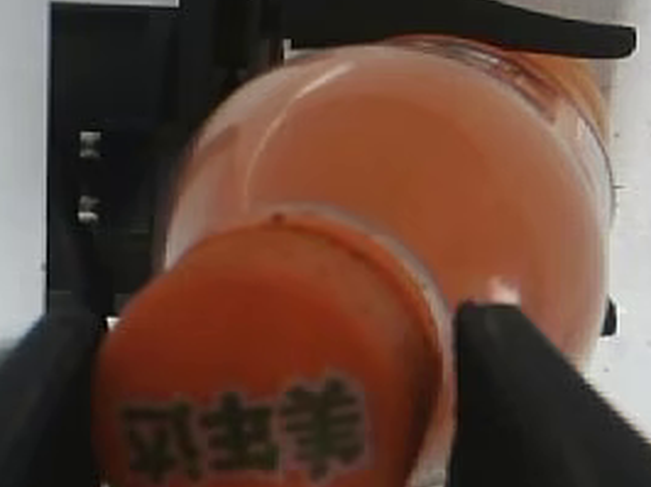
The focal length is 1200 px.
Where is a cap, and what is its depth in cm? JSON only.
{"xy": [267, 378], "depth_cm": 10.2}
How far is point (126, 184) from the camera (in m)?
0.220
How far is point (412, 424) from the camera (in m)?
0.105
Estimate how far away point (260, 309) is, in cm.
10.3
